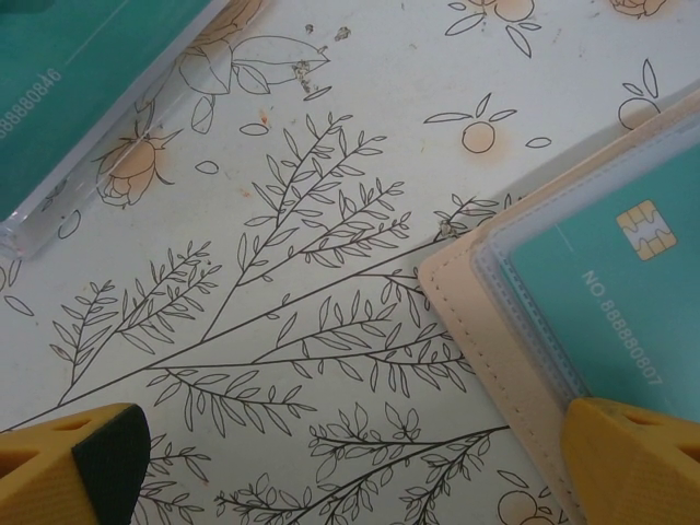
Operator: Of the teal credit card located at [610, 276] and the card holder located at [473, 284], which is nearer to your fingertips?
[A] the teal credit card [B] the card holder
Robot: B
